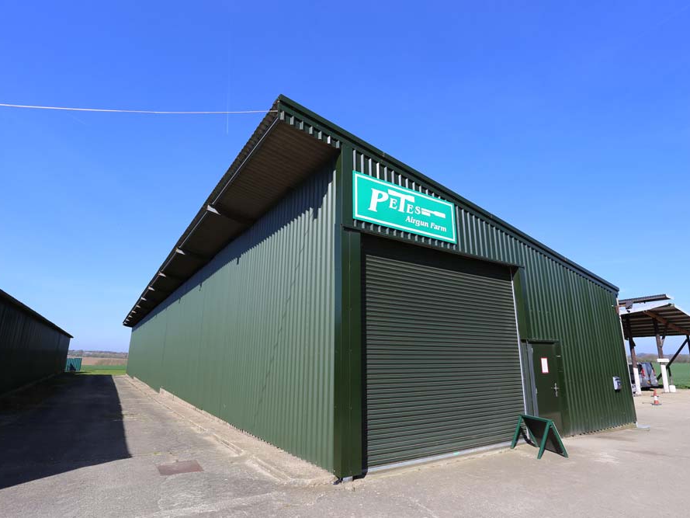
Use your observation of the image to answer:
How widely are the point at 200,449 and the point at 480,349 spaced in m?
7.01

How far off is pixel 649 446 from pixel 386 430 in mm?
7119

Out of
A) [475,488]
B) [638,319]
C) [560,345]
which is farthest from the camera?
[638,319]

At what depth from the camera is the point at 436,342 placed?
8.11 m

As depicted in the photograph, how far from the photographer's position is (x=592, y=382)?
11.1 m

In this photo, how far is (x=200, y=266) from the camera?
17.2m

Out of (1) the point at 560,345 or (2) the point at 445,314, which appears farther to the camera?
(1) the point at 560,345

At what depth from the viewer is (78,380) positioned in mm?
30670

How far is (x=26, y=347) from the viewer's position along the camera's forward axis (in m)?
22.2

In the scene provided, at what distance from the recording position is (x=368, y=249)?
7483mm

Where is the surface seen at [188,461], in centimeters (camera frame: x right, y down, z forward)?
(-309, 401, 718)

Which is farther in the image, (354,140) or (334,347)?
(354,140)

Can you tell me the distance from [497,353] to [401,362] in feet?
10.9

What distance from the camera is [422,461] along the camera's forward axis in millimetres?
7097

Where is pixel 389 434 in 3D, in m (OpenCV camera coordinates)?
(0.83, 3.29, 6.83)

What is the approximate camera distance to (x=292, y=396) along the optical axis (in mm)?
7660

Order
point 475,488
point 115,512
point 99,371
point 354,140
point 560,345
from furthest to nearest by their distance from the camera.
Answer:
point 99,371 → point 560,345 → point 354,140 → point 475,488 → point 115,512

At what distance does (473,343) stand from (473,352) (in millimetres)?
222

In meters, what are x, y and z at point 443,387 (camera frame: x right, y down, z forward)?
(2.16, 2.80, 7.97)

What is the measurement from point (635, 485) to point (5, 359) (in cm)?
2434

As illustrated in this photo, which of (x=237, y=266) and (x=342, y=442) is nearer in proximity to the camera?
(x=342, y=442)

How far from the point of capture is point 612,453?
815cm

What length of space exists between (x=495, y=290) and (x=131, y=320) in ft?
142
